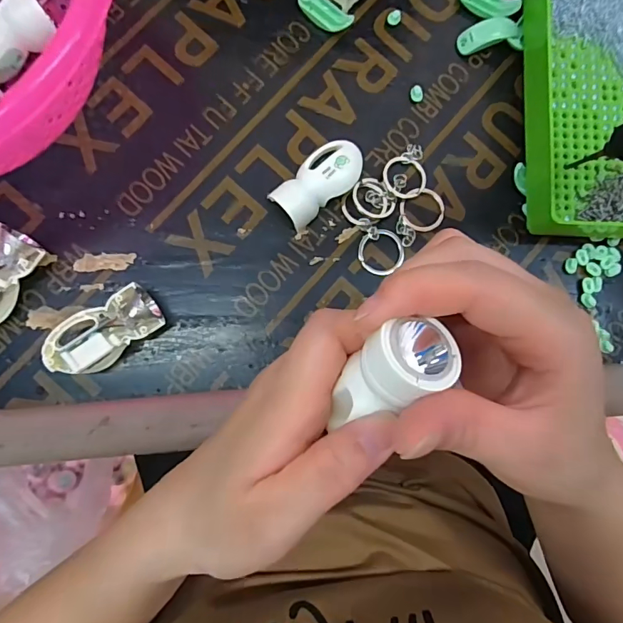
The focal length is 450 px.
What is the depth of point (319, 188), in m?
0.276
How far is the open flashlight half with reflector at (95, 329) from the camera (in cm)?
26.4
